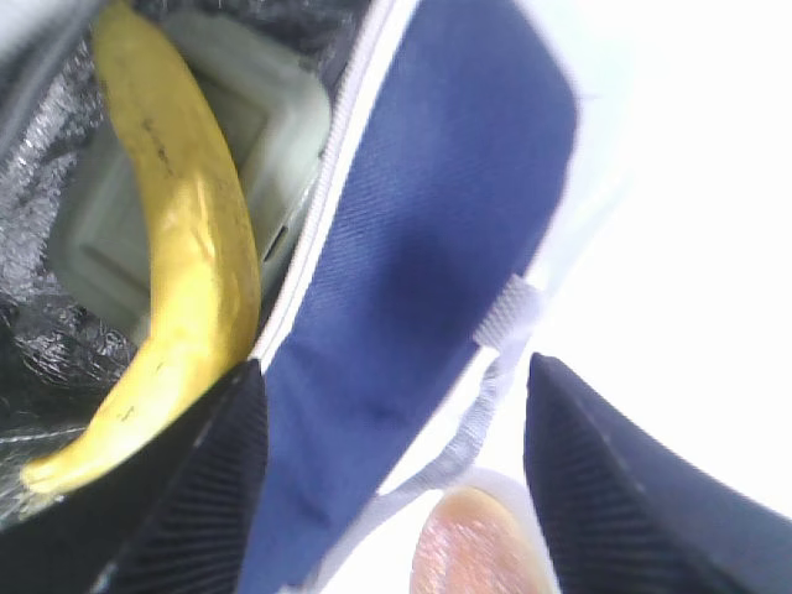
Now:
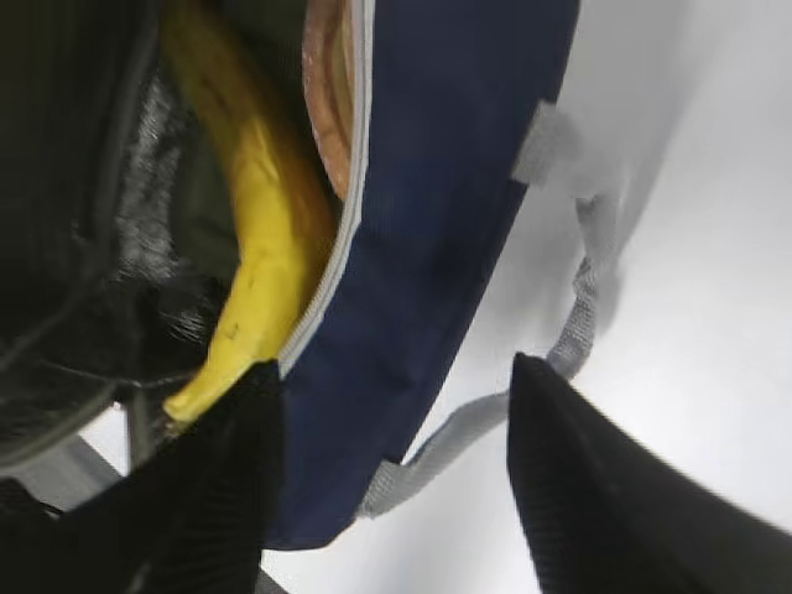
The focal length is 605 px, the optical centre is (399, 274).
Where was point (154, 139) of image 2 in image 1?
[44, 141]
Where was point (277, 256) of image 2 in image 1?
[198, 341]
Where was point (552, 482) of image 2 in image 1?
on the gripper
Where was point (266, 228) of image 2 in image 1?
[190, 307]
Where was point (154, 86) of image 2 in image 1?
[57, 84]
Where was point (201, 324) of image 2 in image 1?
[63, 356]
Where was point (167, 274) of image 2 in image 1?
[31, 290]
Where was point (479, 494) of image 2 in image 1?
[342, 574]
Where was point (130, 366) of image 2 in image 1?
out of view
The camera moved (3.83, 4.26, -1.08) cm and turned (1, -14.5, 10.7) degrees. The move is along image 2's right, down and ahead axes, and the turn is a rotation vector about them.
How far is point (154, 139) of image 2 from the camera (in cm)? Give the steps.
In image 1: (44, 141)
Lens distortion: small
Without the rotation = (44, 141) rotated by (-1, 14.5, -10.7) degrees = (212, 213)
Disparity in y = 213 - 139 = 74 px
Pixels from centre = 213 - 274 = -61 px
Depth = (focal length * move down - pixels from centre * move ahead) / disparity = (605 * 4.26 - (-61) * (-1.08)) / 74 = (2577.3 - 65.88) / 74 = 2511.42 / 74 = 33.9 cm
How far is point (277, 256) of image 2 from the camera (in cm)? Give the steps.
In image 1: (198, 341)
Lens distortion: small
Without the rotation = (198, 341) rotated by (-1, 14.5, -10.7) degrees = (373, 369)
Disparity in y = 369 - 256 = 113 px
Pixels from centre = 369 - 274 = 95 px
Depth = (focal length * move down - pixels from centre * move ahead) / disparity = (605 * 4.26 - 95 * (-1.08)) / 113 = (2577.3 - (-102.6)) / 113 = 2679.9 / 113 = 23.7 cm
